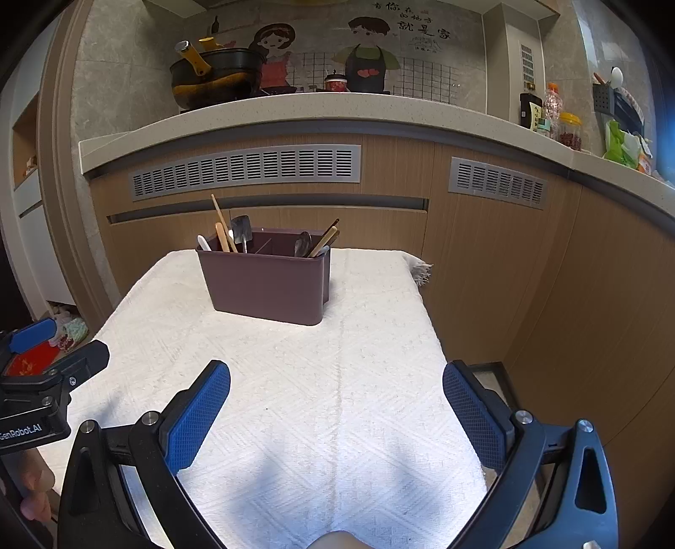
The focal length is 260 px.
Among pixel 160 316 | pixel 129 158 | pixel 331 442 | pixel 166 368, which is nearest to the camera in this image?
pixel 331 442

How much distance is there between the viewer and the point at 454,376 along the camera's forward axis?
9.4 cm

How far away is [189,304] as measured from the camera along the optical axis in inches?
14.81

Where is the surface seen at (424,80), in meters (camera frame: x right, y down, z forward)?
(0.349, -0.817, 0.745)

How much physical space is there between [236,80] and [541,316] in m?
1.090

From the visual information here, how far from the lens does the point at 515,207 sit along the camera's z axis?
0.483m

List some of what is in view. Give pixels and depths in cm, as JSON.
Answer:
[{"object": "cabinets", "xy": [485, 281], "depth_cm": 58.9}]

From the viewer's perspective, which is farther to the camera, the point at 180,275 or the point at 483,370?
the point at 483,370

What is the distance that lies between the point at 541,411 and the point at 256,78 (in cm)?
129.1

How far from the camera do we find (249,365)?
28.1cm

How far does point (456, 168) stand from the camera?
45.1 cm

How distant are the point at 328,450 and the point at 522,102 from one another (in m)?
1.065

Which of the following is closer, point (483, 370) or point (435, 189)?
point (435, 189)

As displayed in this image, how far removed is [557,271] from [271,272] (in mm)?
700

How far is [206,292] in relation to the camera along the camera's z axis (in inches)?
15.96

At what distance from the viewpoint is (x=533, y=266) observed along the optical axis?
55.9 cm

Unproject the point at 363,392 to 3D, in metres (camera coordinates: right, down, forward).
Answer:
(0.028, 0.109, 0.254)

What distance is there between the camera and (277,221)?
52.9cm
